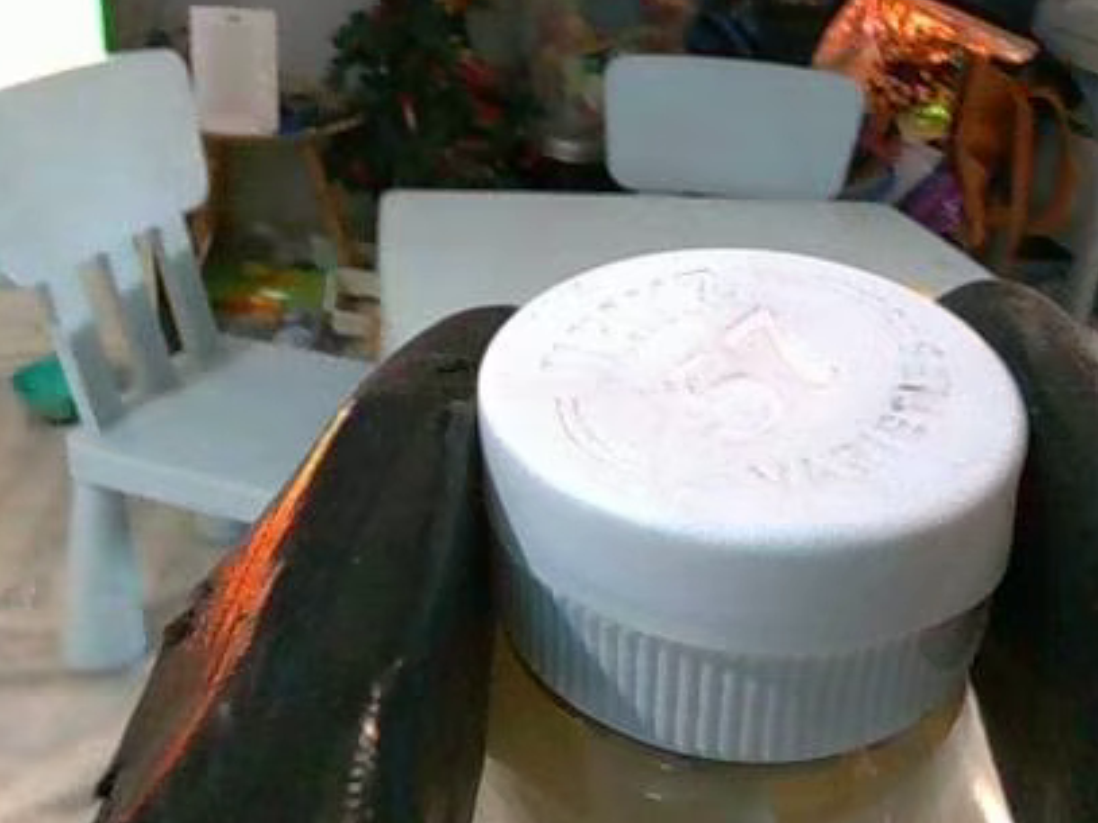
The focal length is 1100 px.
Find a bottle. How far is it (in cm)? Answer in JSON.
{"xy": [756, 454], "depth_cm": 6.7}
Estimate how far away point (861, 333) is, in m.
0.08
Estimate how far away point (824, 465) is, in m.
0.07
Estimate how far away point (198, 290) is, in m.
1.25
